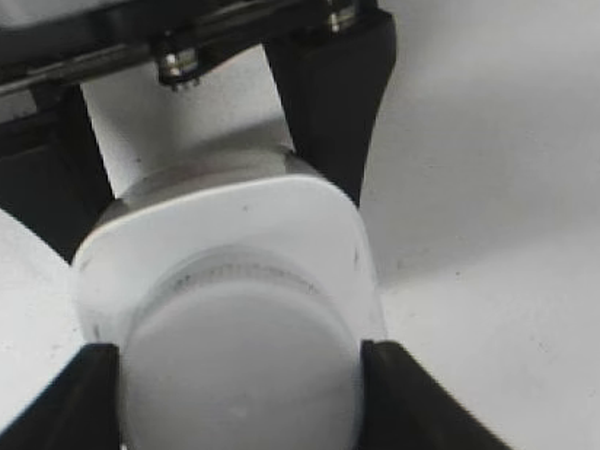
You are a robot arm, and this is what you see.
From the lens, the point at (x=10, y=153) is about 136 millimeters away.
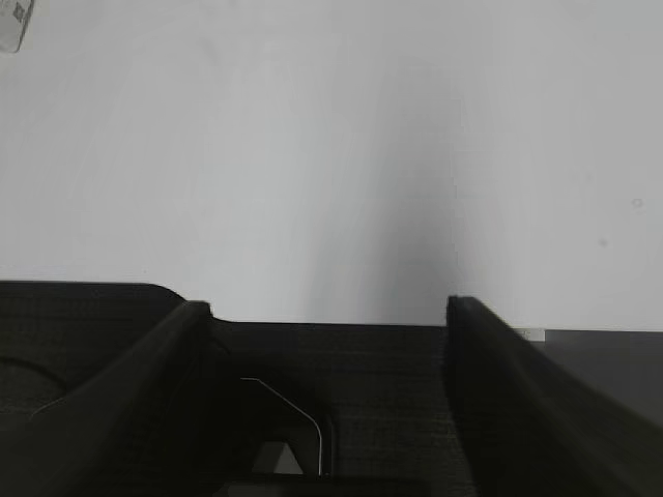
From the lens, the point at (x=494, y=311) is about 325 millimeters away.
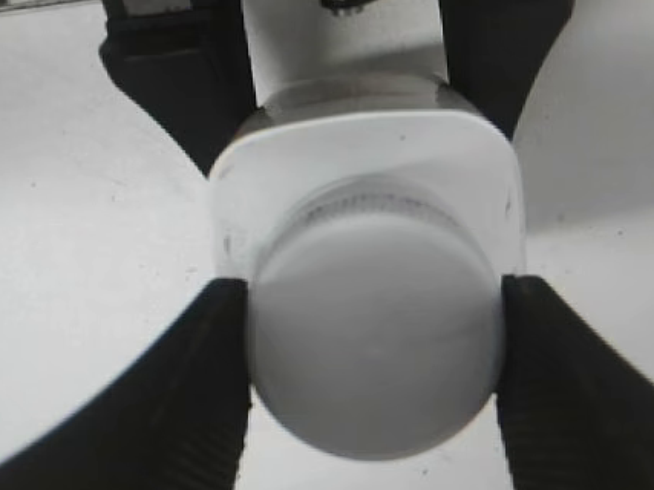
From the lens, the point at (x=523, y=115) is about 216 millimeters away.
